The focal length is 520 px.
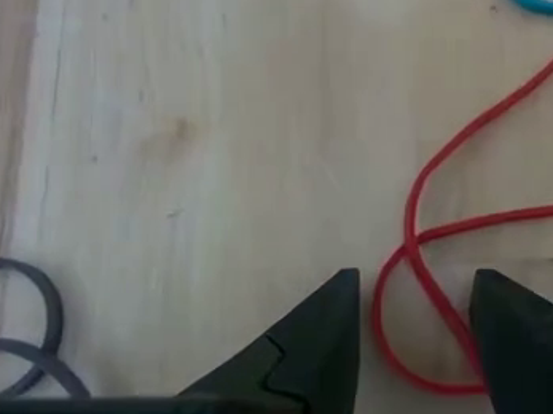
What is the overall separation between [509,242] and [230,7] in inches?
3.21

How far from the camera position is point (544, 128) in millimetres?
105

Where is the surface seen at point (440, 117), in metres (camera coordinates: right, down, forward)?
(0.036, -0.020, 0.109)

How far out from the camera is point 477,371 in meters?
0.096

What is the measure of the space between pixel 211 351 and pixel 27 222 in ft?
0.152

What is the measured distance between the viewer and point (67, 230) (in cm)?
11.4

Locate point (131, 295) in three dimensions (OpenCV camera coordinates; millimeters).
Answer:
(-28, 17, 109)

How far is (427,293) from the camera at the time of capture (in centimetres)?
10.1

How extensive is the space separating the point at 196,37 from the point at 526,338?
93 mm

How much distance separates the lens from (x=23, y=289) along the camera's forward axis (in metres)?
0.112

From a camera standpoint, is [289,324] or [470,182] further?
[470,182]

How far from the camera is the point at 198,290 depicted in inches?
4.23

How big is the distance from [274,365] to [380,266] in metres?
0.043

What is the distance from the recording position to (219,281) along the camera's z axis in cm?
10.7

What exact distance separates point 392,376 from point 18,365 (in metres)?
0.072

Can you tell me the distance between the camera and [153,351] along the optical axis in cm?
10.6

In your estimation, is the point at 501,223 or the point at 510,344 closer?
the point at 510,344

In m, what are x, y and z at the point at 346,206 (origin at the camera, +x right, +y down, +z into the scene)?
(0.015, 0.000, 0.107)

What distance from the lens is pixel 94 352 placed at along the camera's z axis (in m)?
0.107

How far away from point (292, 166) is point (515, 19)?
6.2 cm
